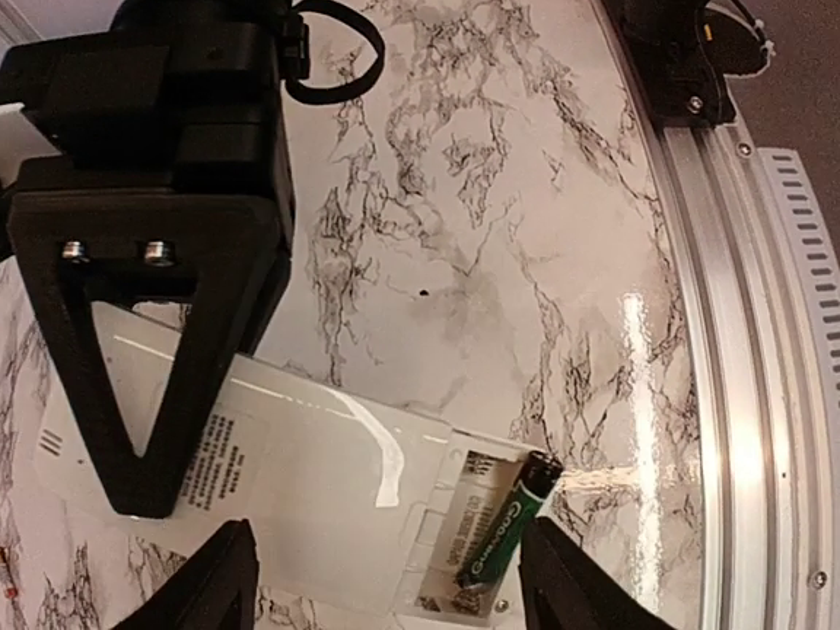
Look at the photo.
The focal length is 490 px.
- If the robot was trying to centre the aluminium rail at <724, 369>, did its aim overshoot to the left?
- Yes
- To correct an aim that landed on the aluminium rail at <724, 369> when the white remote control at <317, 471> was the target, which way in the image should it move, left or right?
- Left
